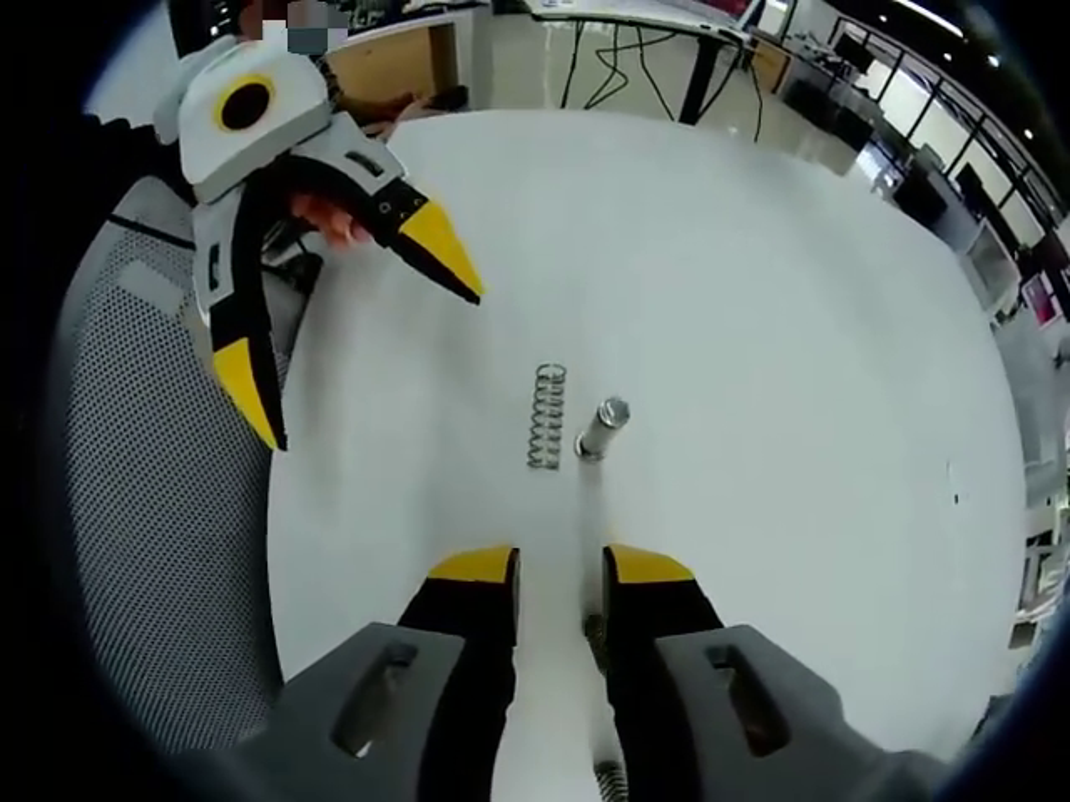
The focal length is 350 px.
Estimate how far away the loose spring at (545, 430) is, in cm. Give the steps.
Real size ≈ 5.7 cm
Edge pixels: (542, 468), (551, 363)
Size in the image = √((551 - 542)² + (468 - 363)²) = 105 px
Depth = focal length × real size / size in the image = 350 × 5.7 / 105 = 19.0 cm
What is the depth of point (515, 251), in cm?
22.4
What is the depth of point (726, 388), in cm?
19.2
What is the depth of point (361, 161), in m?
0.118
